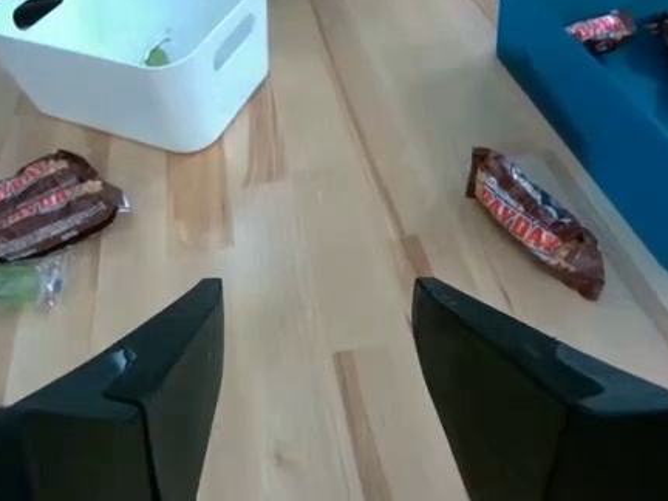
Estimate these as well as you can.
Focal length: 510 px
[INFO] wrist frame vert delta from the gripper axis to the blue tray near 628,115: up by 1.4 centimeters
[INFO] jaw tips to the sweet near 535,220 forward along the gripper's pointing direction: 16.0 centimeters
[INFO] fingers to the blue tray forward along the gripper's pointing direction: 17.4 centimeters
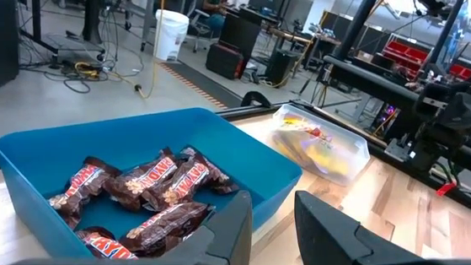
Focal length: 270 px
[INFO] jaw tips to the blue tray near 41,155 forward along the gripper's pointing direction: 13.7 centimeters
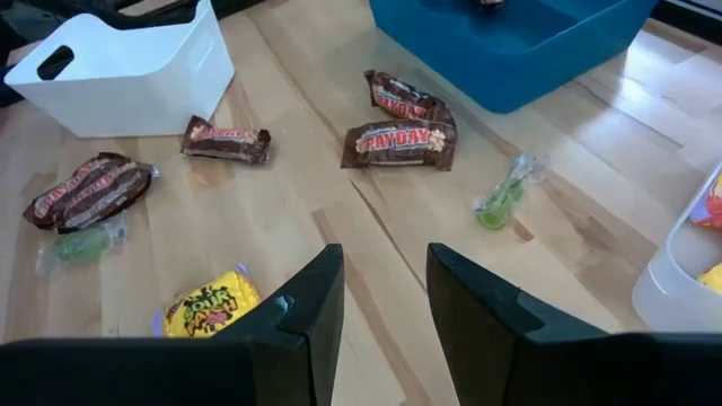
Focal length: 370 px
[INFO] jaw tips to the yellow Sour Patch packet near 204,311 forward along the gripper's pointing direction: 11.0 centimeters
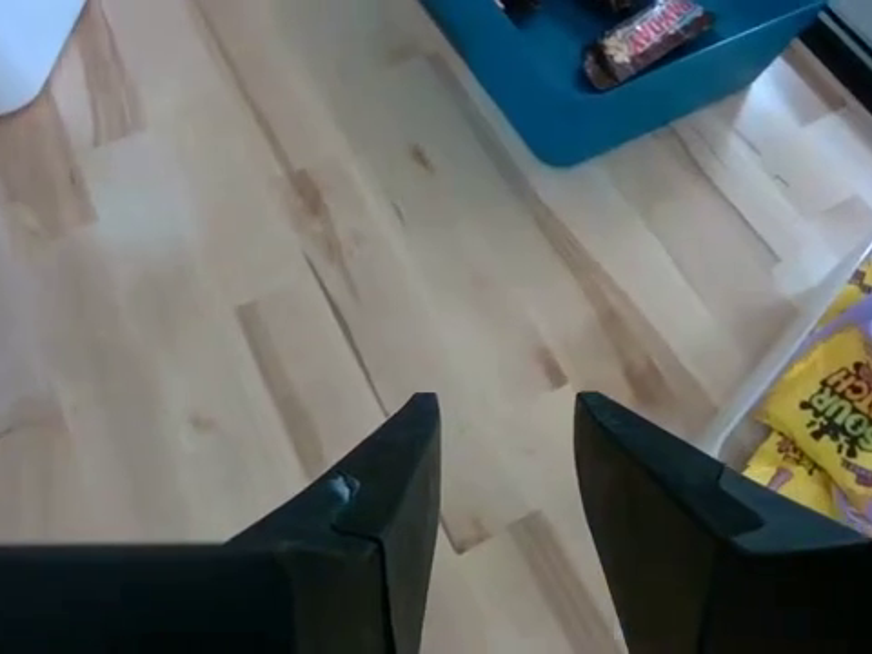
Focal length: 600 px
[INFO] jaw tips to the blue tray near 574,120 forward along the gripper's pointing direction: 21.6 centimeters
